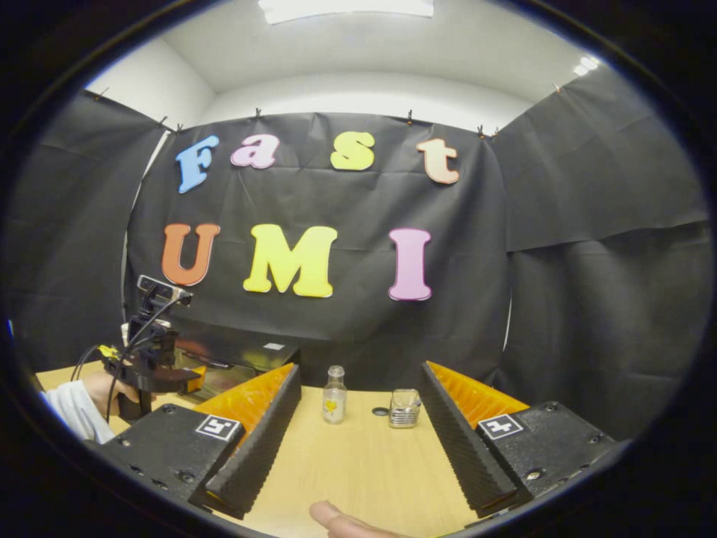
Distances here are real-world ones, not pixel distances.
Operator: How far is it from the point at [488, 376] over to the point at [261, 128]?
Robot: That's roughly 1706 mm.
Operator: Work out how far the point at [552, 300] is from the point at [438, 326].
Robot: Looks like 457 mm.
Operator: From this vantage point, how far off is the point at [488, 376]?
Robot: It's 830 mm away.
